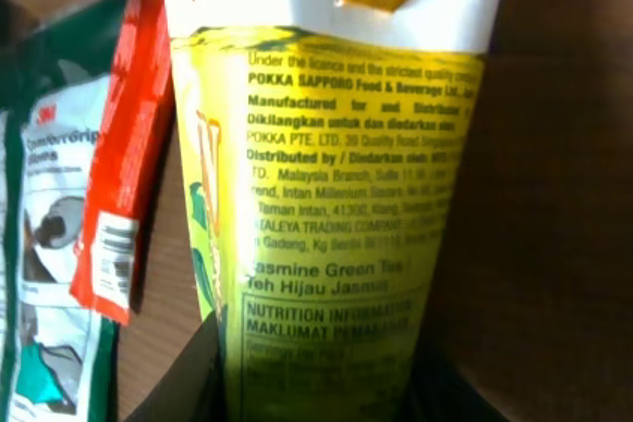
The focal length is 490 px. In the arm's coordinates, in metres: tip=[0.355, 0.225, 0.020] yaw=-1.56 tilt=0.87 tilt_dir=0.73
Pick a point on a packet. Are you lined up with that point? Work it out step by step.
Packet: pixel (329, 8)
Going straight down, the gripper lands at: (377, 330)
Error right in the image ≈ 0.033 m (measured in the arm's xy plane; from this camera angle, the point appears left of the landing spot)
Error up in the image ≈ 0.046 m
Image right, in the arm's axes = (cos(yaw), sin(yaw)) = (cos(-1.56), sin(-1.56)) = (0.011, -1.000)
Image up, in the arm's axes = (-sin(yaw), cos(yaw)) = (1.000, 0.011)
Move = error right × image right + error up × image up = 0.033 × (0.011, -1.000) + 0.046 × (1.000, 0.011) = (0.046, -0.032) m
Goal = tip + move = (0.355, 0.225) + (0.046, -0.032) = (0.401, 0.193) m
Distance to move = √(0.046² + (-0.032)²) = 0.056 m
Lined up (within 0.02 m)? 0.056 ≥ 0.02, so no
